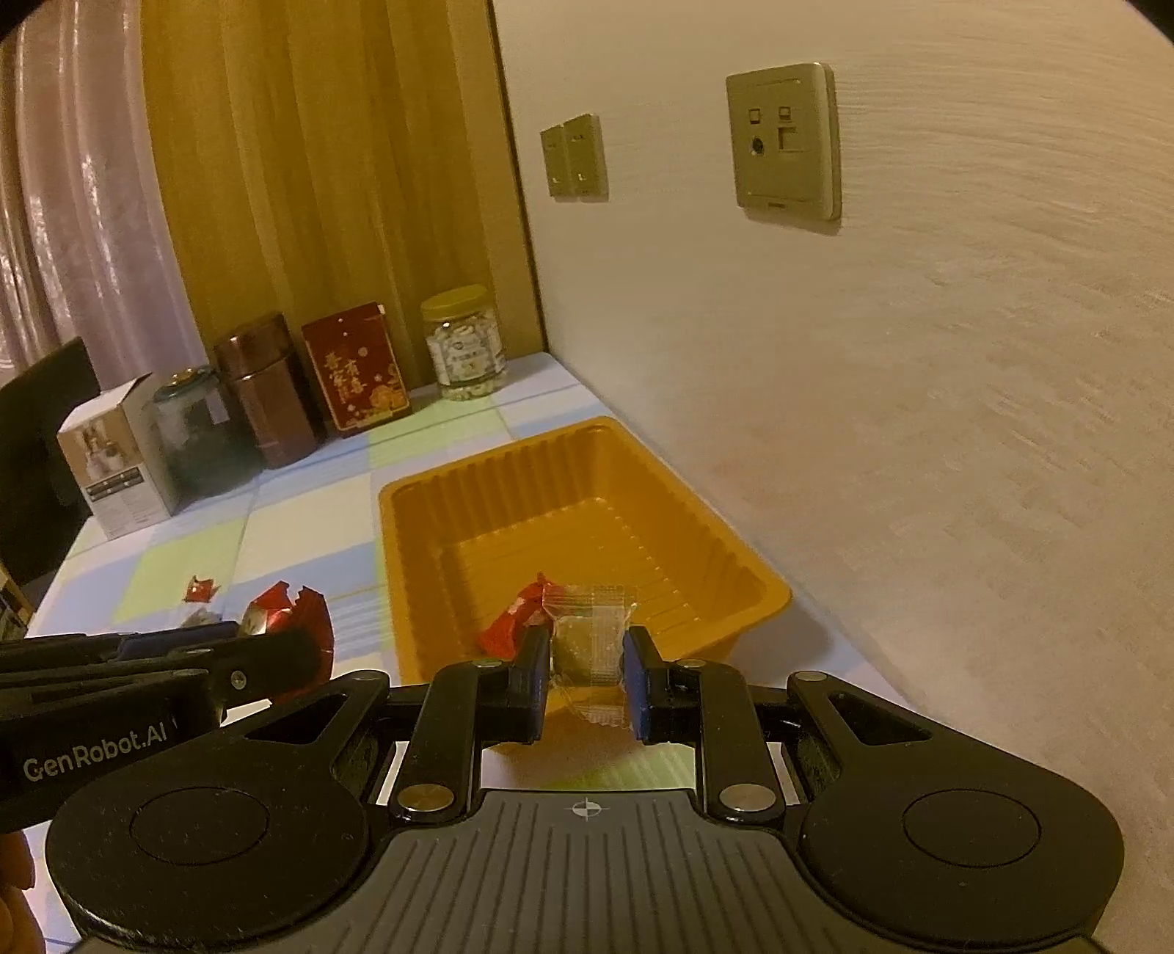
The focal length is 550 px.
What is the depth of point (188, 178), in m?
0.495
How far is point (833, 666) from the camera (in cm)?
30.8
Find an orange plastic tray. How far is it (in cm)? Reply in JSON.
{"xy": [580, 505], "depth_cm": 49.0}
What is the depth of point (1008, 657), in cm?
19.7
